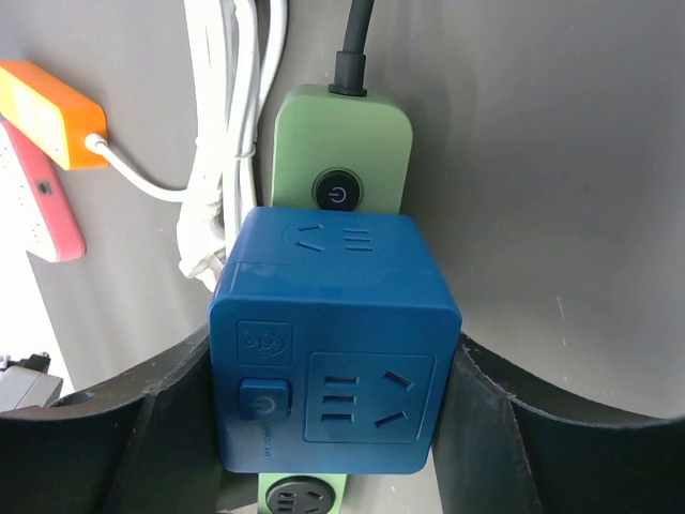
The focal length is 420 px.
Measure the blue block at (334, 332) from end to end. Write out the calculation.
Actual size ≈ 7.7 cm
Opposite edges: (333, 472), (336, 212)
Apparent size = √((336 - 333)² + (472 - 212)²) = 260 px
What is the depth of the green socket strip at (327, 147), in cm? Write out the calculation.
Actual size ≈ 4.3 cm
Opposite edges: (274, 144), (409, 152)
Apparent size = √((409 - 274)² + (152 - 144)²) = 135 px
Depth = focal length · actual size / apparent size = 420 · 4.3 / 135 = 13.4 cm
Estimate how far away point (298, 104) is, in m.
0.13
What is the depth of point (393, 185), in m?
0.14
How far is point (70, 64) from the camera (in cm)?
34.0
